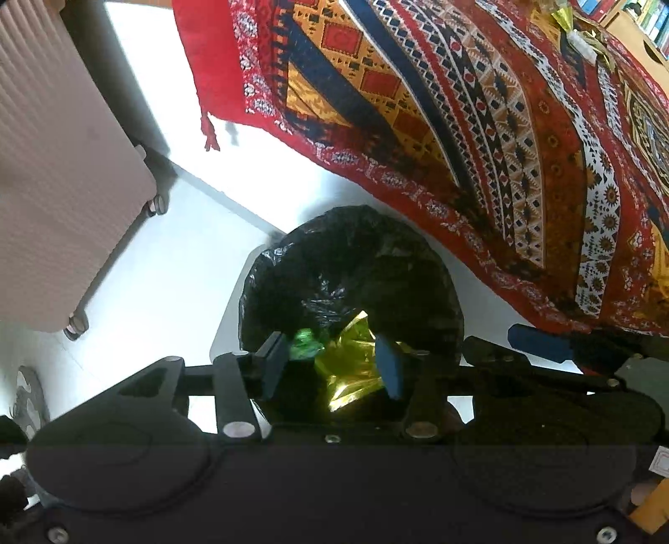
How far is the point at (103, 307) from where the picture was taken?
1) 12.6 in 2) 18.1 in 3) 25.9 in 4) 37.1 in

3)

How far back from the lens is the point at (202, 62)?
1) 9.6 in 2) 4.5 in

1)

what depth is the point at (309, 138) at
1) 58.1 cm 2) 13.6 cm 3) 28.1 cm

3)

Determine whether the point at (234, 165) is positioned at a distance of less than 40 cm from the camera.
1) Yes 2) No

2)

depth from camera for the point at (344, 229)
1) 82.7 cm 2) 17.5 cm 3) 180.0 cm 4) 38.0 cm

4)

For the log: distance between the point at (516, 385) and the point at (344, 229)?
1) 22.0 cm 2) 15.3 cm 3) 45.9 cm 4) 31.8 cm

4)

